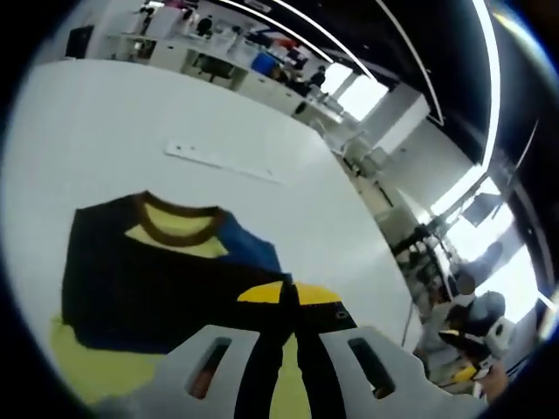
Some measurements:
Is the thin pale strip @ x=222, y=161 nearer the camera than the dark navy garment @ x=141, y=279 is?
Options: Yes | No
=> No
Need depth of the spot at x=290, y=63 from the camera.
Options: 2.0 metres | 3.9 metres
=> 3.9 metres
Could you check if the spot at x=392, y=72 is closer to the camera than 1 metre?
Options: Yes | No
=> No
closest to cam between the spot at x=320, y=73 and the spot at x=335, y=334?
Options: the spot at x=320, y=73 | the spot at x=335, y=334
=> the spot at x=335, y=334
Which is farther out, the spot at x=400, y=133 or the spot at x=336, y=292?
Options: the spot at x=400, y=133 | the spot at x=336, y=292
=> the spot at x=400, y=133
